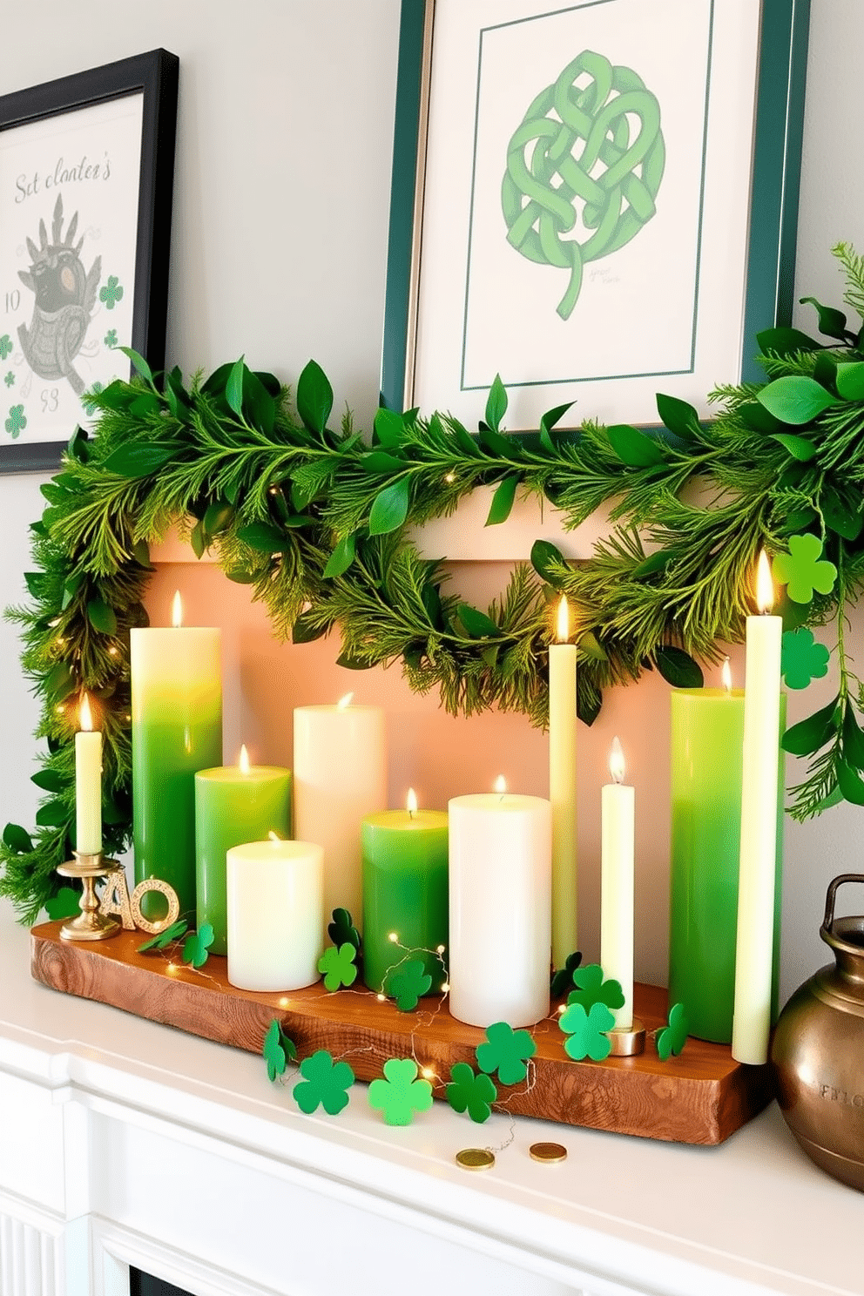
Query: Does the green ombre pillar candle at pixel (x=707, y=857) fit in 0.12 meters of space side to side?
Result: yes
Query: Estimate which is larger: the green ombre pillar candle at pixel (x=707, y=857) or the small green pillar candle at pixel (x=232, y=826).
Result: It'd be the green ombre pillar candle.
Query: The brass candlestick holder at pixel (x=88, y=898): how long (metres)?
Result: About 0.07 meters.
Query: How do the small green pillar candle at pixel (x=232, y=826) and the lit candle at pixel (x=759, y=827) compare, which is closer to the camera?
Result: The lit candle is closest.
